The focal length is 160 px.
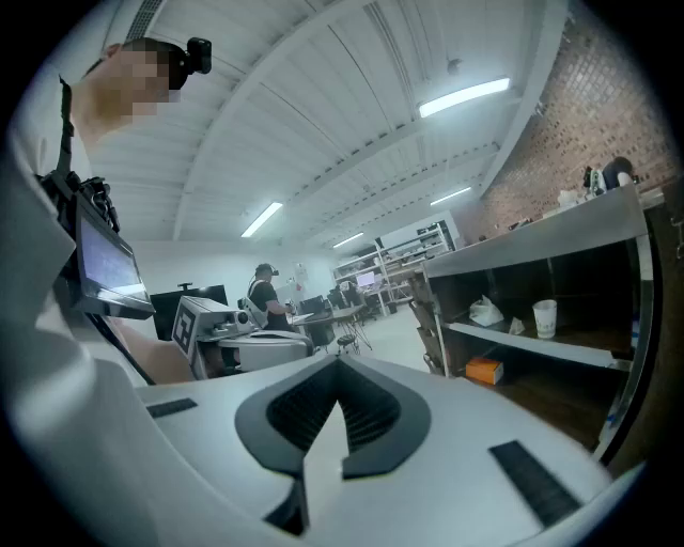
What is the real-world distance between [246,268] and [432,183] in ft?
14.650

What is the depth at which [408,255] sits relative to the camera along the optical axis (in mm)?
3874

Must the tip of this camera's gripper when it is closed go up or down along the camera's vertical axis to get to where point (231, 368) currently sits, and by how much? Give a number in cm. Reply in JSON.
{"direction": "down", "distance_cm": 5.7}

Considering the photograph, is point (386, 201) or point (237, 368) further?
point (386, 201)

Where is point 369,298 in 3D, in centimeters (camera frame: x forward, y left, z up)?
(408.8, -70.1, -62.2)

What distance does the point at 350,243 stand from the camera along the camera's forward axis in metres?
4.756

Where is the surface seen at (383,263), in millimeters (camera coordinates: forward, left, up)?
(4155, -1080, 292)

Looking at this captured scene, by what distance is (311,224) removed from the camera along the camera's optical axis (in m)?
3.910

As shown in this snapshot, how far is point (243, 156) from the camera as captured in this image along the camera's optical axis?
1471 millimetres

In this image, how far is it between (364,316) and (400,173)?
10.969ft

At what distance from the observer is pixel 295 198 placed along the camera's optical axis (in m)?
2.644

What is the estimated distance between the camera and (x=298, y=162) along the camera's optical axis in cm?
190.2

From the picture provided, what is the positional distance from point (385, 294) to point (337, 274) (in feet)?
4.711

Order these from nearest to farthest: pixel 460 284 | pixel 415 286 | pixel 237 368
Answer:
pixel 237 368
pixel 460 284
pixel 415 286

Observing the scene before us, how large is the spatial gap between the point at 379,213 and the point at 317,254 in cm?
207.6

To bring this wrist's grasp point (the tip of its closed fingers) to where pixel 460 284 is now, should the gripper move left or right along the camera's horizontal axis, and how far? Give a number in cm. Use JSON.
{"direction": "right", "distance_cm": 59.8}

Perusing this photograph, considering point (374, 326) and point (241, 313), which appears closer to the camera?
point (241, 313)

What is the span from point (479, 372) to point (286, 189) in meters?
3.007

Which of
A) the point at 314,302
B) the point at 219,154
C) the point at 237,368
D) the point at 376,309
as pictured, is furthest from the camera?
the point at 376,309

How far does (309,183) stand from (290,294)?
228.2 cm

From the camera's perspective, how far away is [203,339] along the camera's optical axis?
0.145 metres

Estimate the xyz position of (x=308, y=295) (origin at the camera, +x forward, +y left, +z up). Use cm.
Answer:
(398.0, 84.5, -52.7)

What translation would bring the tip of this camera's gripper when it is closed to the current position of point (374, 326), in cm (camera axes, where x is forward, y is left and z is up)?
(330.9, -72.2, -108.9)

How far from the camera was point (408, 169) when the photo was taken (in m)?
2.531

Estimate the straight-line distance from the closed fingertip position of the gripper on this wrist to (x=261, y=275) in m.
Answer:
1.963

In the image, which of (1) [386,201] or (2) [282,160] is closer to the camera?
(2) [282,160]

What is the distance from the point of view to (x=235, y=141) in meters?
1.235
